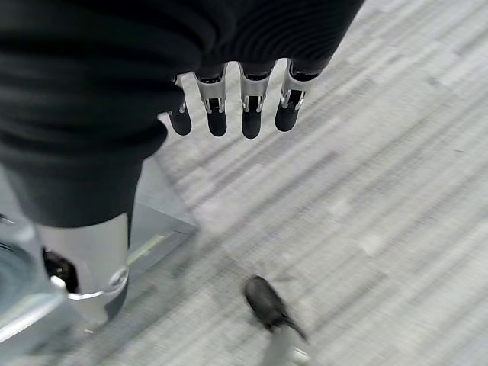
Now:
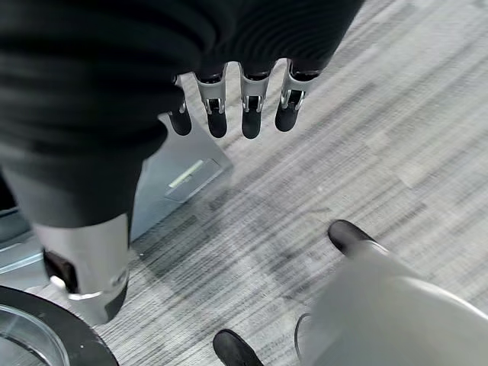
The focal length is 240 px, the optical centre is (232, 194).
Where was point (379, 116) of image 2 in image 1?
[341, 184]
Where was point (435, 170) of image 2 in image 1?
[394, 240]
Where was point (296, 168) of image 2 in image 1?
[263, 233]
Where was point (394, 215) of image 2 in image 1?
[358, 285]
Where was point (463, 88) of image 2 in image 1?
[417, 160]
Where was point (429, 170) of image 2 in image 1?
[389, 240]
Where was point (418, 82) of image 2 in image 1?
[375, 154]
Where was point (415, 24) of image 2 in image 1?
[372, 97]
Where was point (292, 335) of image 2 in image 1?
out of view
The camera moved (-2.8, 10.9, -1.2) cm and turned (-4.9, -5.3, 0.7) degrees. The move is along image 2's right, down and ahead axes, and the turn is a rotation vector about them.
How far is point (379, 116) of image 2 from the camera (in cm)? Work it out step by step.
Match in image 1: (341, 184)
Lens distortion: small
Corrected for the turn = (341, 184) rotated by (4.9, 5.3, -0.7) degrees = (370, 161)
Shift in y = 161 - 116 = 45 px
Pixels from centre = 161 - 194 = -33 px
Depth = (focal length · move down - pixels from centre · move ahead) / shift = (240 · 10.9 - (-33) · (-1.2)) / 45 = (2616 - 39.6) / 45 = 2576.4 / 45 = 57.3 cm
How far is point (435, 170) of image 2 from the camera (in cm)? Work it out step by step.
Match in image 1: (394, 240)
Lens distortion: small
Corrected for the turn = (394, 240) rotated by (4.9, 5.3, -0.7) degrees = (427, 219)
Shift in y = 219 - 170 = 49 px
Pixels from centre = 219 - 194 = 25 px
Depth = (focal length · move down - pixels from centre · move ahead) / shift = (240 · 10.9 - 25 · (-1.2)) / 49 = (2616 - (-30)) / 49 = 2646 / 49 = 54.0 cm
